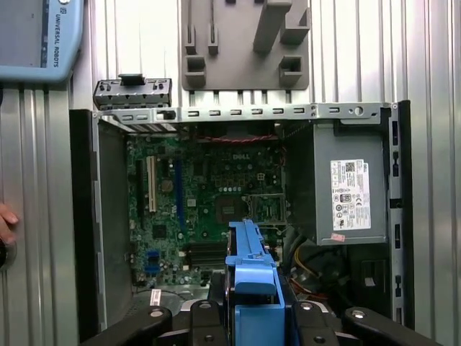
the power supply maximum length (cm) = 12.2
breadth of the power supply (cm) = 8.0
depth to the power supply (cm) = 31.3
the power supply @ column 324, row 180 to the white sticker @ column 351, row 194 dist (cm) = 3.4
